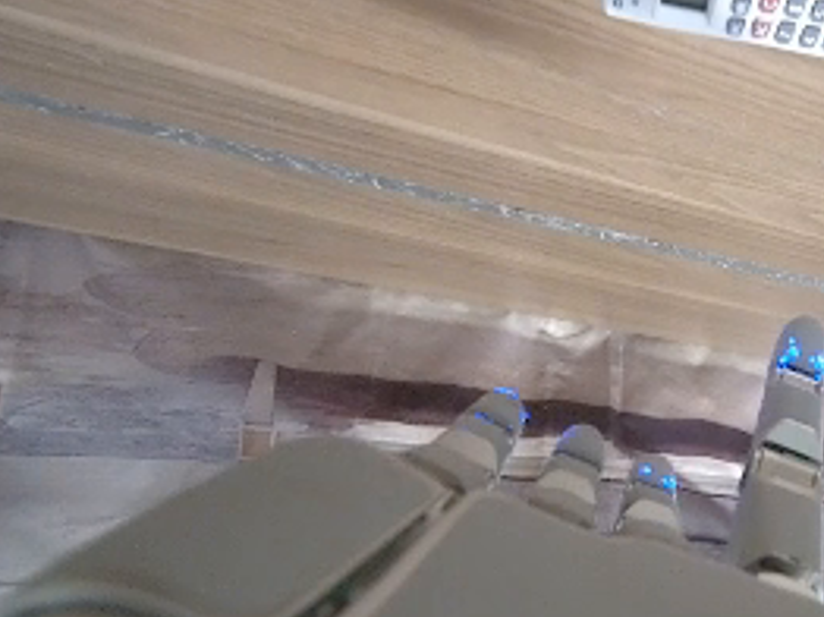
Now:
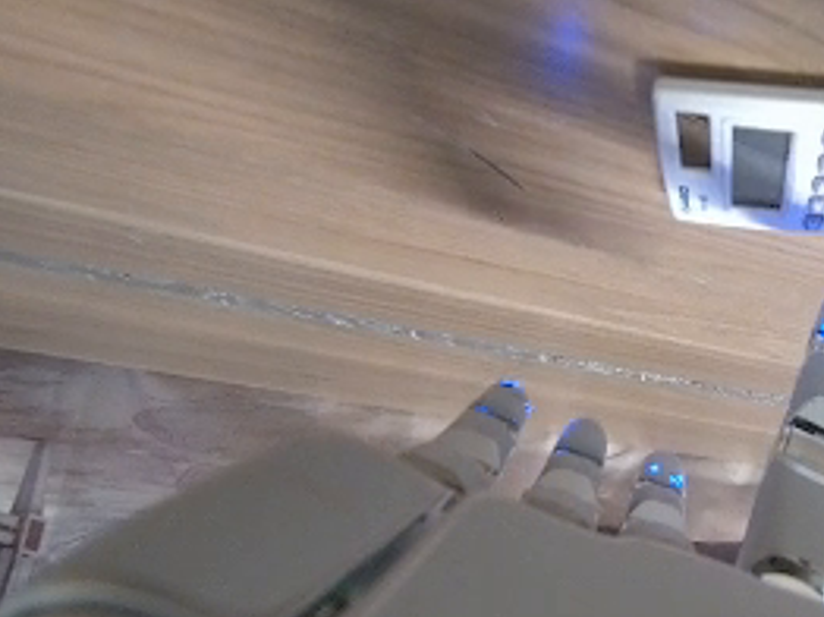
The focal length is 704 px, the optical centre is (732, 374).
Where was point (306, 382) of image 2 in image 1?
[262, 248]
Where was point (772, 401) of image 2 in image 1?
[723, 268]
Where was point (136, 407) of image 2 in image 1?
[86, 273]
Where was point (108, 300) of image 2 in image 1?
[58, 141]
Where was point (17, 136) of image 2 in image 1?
out of view
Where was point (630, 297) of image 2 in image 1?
[589, 133]
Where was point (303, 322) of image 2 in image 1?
[263, 168]
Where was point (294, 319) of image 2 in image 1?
[253, 165]
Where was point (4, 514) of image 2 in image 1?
out of view
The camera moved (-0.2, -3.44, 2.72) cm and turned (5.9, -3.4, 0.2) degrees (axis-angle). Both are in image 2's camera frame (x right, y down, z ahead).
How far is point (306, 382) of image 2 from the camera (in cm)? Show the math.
Same point in image 1: (262, 248)
Lens distortion: small, but non-square pixels can throw off triangulation
Depth by eye ≈ 50.8 cm
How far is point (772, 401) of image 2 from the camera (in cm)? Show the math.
Same point in image 1: (723, 268)
Lens distortion: small, but non-square pixels can throw off triangulation
Depth by eye ≈ 43.6 cm
